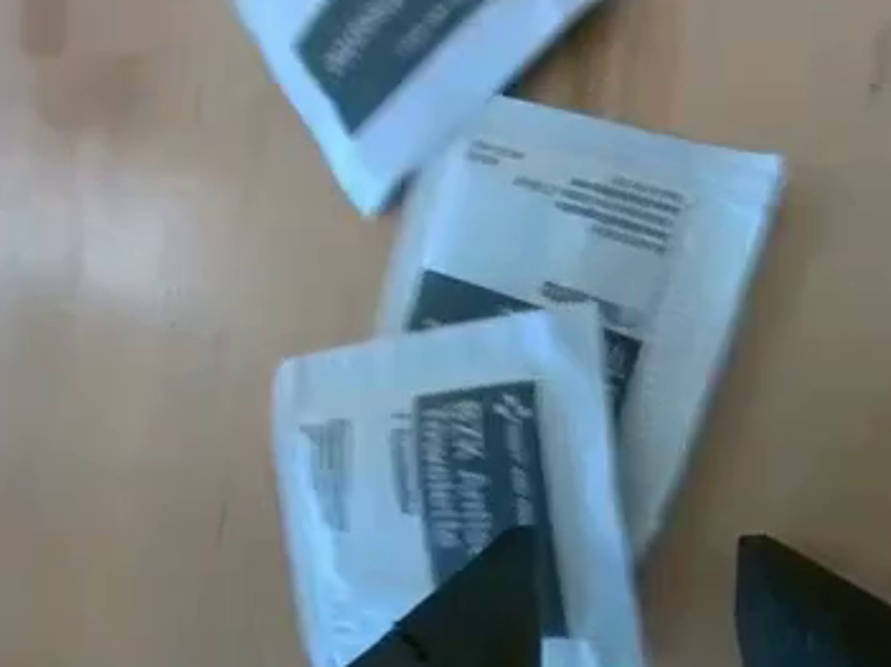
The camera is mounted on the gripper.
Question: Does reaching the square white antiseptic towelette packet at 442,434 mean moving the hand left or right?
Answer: Looks like left.

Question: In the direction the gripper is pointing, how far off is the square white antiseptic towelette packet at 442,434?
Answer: 0.7 inches.

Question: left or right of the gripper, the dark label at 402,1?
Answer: Confirmed: left.

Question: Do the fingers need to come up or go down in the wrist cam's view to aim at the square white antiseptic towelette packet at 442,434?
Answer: The answer is up.

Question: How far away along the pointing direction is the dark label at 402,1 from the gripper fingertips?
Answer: About 1.7 inches along the axis.

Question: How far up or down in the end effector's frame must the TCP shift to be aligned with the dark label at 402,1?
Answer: It's 2.9 inches up.

